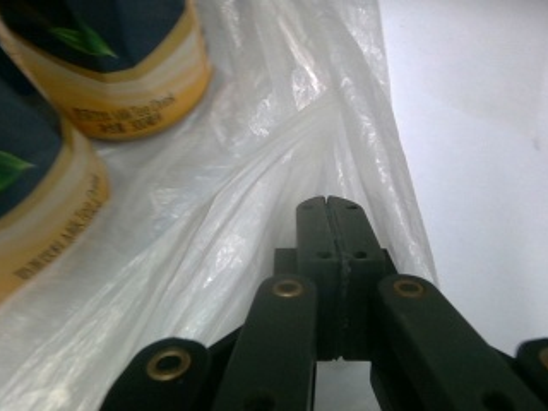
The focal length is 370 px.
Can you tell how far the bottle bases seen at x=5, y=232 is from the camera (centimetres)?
Somewhere near 8.1 centimetres.
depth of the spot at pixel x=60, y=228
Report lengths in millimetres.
95 millimetres from the camera.
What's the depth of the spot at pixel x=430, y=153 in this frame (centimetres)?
It's about 13.1 centimetres away.
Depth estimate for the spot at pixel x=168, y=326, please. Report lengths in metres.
0.097 metres from the camera.
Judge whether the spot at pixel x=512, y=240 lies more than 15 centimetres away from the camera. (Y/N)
N
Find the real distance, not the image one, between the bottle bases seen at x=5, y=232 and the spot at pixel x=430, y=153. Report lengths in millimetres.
I'd say 126 millimetres.
